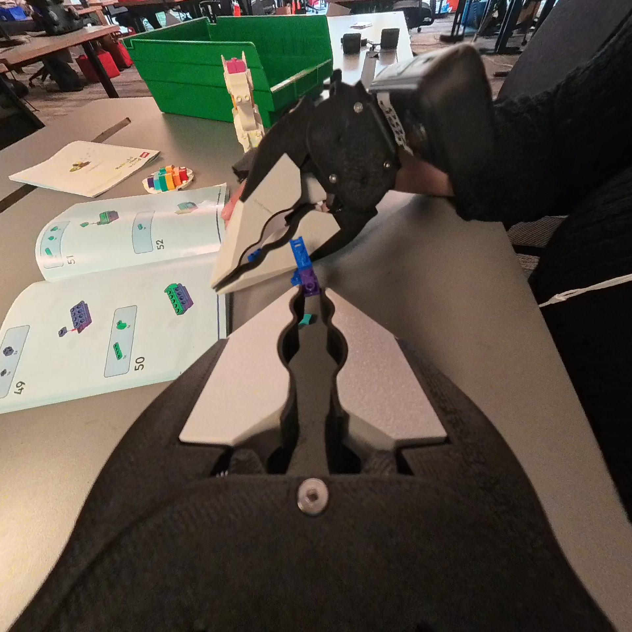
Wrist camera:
Operator: Which has the lower depth value, the blue plate @ x=300, y=251 or the green bin @ x=197, y=76?
A) the green bin
B) the blue plate
Robot: B
Operator: i need the depth for the closed booklet @ x=89, y=167
A) 782 millimeters
B) 552 millimeters
C) 389 millimeters
D) 275 millimeters
Robot: C
Operator: What distance separates the rainbow-coloured build @ x=169, y=177 from the camera?
A) 333 millimeters
B) 210 millimeters
Robot: A
Operator: What depth does the camera see the grey table @ x=427, y=290 at?
A) 359 millimeters
B) 215 millimeters
C) 598 millimeters
D) 998 millimeters
Robot: B
Operator: Give me the depth of the open instruction booklet @ x=119, y=290.
A) 311 millimeters
B) 221 millimeters
C) 157 millimeters
Robot: B
Operator: What's the straight distance from the dark sleeve @ x=564, y=137 over to the rainbow-coloured build @ x=169, y=177?
A) 422 millimeters
B) 259 millimeters
Robot: A
Operator: Compute the norm of the vector from the green bin @ x=197, y=76 to point x=84, y=447.
A) 318 millimeters
B) 526 millimeters
C) 193 millimeters
D) 869 millimeters
Robot: B
Operator: Point x=616, y=558 vs point x=618, y=93: is the first one farther from the camera?
A) No
B) Yes
Robot: A
